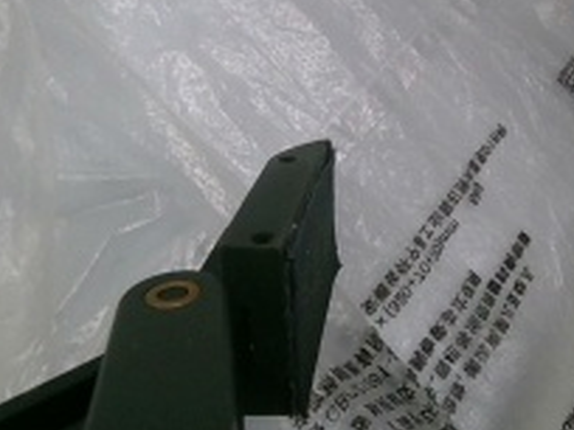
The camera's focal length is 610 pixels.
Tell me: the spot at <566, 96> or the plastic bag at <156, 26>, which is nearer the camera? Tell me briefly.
The plastic bag at <156, 26> is the nearer one.
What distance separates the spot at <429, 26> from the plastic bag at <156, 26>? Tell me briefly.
Looks like 0.065 metres.
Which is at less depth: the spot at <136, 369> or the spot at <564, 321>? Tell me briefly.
It's the spot at <136, 369>.
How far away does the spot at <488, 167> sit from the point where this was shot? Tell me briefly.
Close to 0.141 metres.
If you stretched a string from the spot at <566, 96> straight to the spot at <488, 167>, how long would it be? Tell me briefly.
About 0.036 metres apart.
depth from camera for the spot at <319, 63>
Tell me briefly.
It's roughly 0.137 metres from the lens.
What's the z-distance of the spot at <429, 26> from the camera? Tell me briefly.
Its depth is about 0.148 metres.
